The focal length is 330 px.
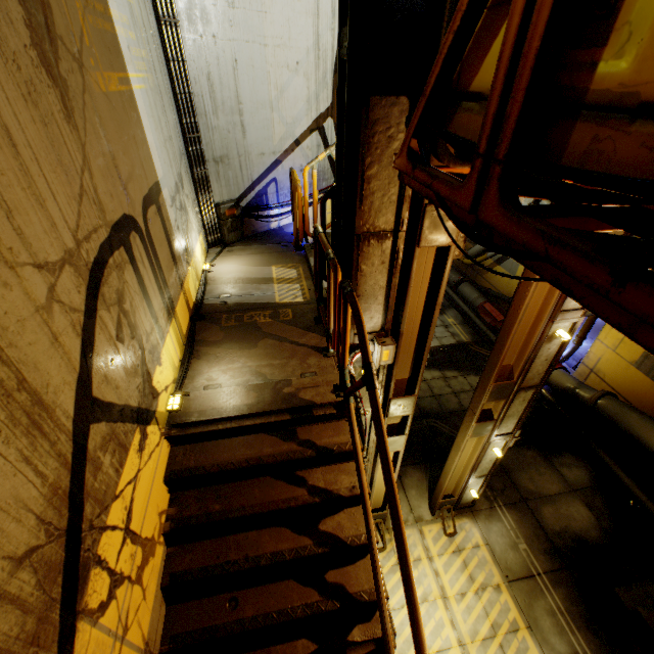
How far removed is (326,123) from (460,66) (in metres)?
6.45

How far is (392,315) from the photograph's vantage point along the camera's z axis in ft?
13.6

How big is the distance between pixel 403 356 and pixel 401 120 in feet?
9.91

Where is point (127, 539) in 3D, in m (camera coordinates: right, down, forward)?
(-1.45, 1.54, 2.38)

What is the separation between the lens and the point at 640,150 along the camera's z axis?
3.50ft

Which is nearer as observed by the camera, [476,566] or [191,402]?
[191,402]

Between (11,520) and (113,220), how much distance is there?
2.18 meters

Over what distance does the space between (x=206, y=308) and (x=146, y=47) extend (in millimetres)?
3352

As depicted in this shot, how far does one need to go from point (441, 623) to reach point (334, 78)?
1168 cm

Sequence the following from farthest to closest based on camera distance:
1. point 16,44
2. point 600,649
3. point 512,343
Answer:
point 600,649 > point 512,343 > point 16,44

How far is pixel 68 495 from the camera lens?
1815 mm

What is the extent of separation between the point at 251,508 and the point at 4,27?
3.72m

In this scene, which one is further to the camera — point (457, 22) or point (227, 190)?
point (227, 190)

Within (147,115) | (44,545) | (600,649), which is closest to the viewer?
(44,545)

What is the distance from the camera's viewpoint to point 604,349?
34.9 feet

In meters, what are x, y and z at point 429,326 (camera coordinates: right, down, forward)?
(1.38, -0.01, 4.39)

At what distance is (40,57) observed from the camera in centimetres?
198

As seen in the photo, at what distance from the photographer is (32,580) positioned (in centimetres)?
151

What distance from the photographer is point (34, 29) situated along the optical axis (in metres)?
1.95

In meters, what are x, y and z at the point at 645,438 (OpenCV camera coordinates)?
(8.30, 2.92, 8.52)

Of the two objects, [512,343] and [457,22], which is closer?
[457,22]

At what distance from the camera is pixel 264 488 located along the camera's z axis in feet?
10.7

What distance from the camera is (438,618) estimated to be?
670 centimetres
